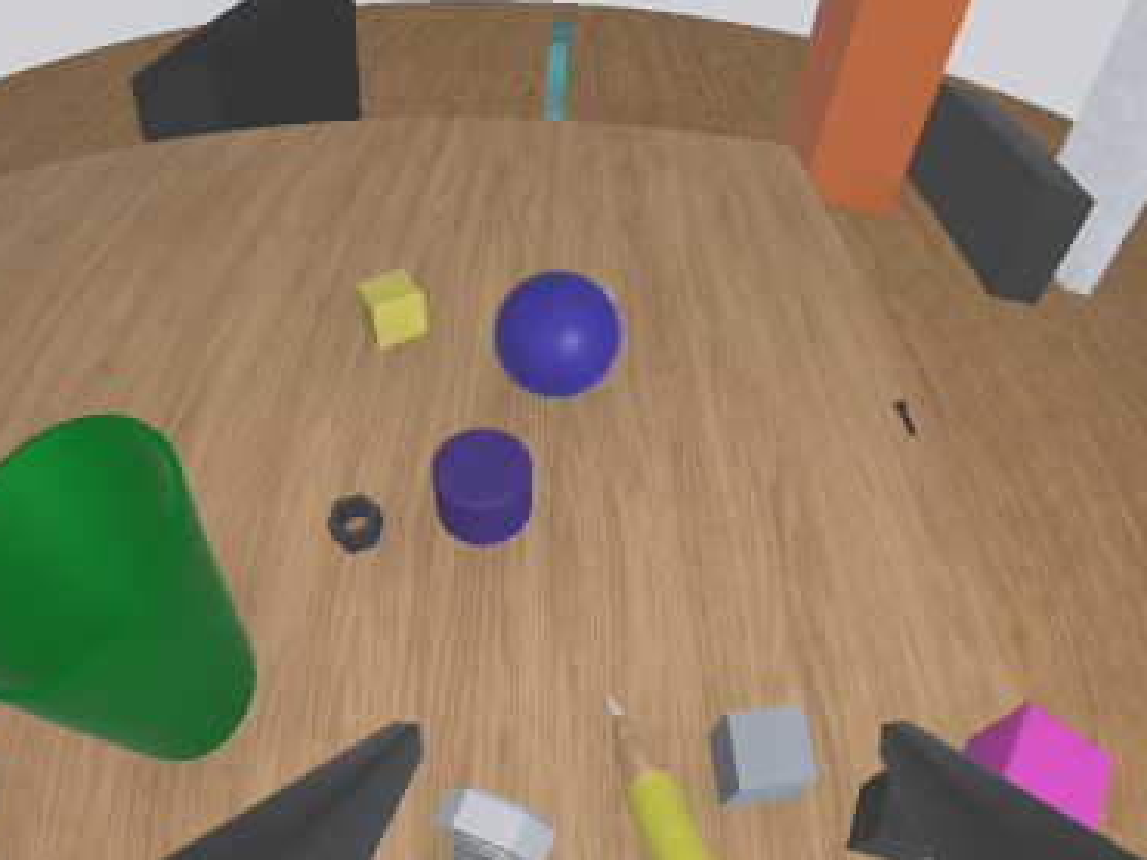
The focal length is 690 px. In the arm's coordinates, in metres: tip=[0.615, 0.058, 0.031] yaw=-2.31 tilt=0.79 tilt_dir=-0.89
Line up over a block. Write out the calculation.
Block: at (762, 756)
Spot straight below the gripper: (602, 835)
Gap right in the picture ≈ 0.046 m
Gap up in the picture ≈ 0.021 m
Picture right, in the arm's axes = (cos(yaw), sin(yaw)) = (cos(-2.31), sin(-2.31)) = (-0.674, -0.739)
Picture up, in the arm's axes = (-sin(yaw), cos(yaw)) = (0.739, -0.674)
Move = gap right × picture right + gap up × picture up = 0.046 × (-0.674, -0.739) + 0.021 × (0.739, -0.674) = (-0.015, -0.048) m
Goal = tip + move = (0.615, 0.058) + (-0.015, -0.048) = (0.600, 0.010) m
Distance to move = √((-0.015)² + (-0.048)²) = 0.050 m
Lined up before the move (within 0.02 m)? 0.050 ≥ 0.02, so no
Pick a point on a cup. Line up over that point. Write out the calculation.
Cup: at (75, 586)
Spot straight below the gripper: (602, 835)
Gap right in the picture ≈ -0.190 m
Gap up in the picture ≈ 0.049 m
Picture right, in the arm's axes = (cos(yaw), sin(yaw)) = (cos(-2.31), sin(-2.31)) = (-0.674, -0.739)
Picture up, in the arm's axes = (-sin(yaw), cos(yaw)) = (0.739, -0.674)
Move = gap right × picture right + gap up × picture up = -0.190 × (-0.674, -0.739) + 0.049 × (0.739, -0.674) = (0.164, 0.107) m
Goal = tip + move = (0.615, 0.058) + (0.164, 0.107) = (0.779, 0.165) m
Distance to move = √(0.164² + 0.107²) = 0.196 m
Lined up before the move (within 0.02 m)? 0.196 ≥ 0.02, so no
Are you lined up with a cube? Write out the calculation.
Cube: at (885, 824)
Spot straight below the gripper: (602, 835)
Gap right in the picture ≈ 0.086 m
Gap up in the picture ≈ -0.003 m
Picture right, in the arm's axes = (cos(yaw), sin(yaw)) = (cos(-2.31), sin(-2.31)) = (-0.674, -0.739)
Picture up, in the arm's axes = (-sin(yaw), cos(yaw)) = (0.739, -0.674)
Move = gap right × picture right + gap up × picture up = 0.086 × (-0.674, -0.739) + (-0.003) × (0.739, -0.674) = (-0.060, -0.062) m
Goal = tip + move = (0.615, 0.058) + (-0.060, -0.062) = (0.555, -0.004) m
Distance to move = √((-0.060)² + (-0.062)²) = 0.086 m
Lined up (within 0.02 m)? 0.086 ≥ 0.02, so no
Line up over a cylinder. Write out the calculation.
Cylinder: at (483, 487)
Spot straight below the gripper: (602, 835)
Gap right in the picture ≈ -0.049 m
Gap up in the picture ≈ 0.114 m
Picture right, in the arm's axes = (cos(yaw), sin(yaw)) = (cos(-2.31), sin(-2.31)) = (-0.674, -0.739)
Picture up, in the arm's axes = (-sin(yaw), cos(yaw)) = (0.739, -0.674)
Move = gap right × picture right + gap up × picture up = -0.049 × (-0.674, -0.739) + 0.114 × (0.739, -0.674) = (0.117, -0.041) m
Goal = tip + move = (0.615, 0.058) + (0.117, -0.041) = (0.732, 0.017) m
Distance to move = √(0.117² + (-0.041)²) = 0.124 m
Lined up before the move (within 0.02 m)? 0.124 ≥ 0.02, so no
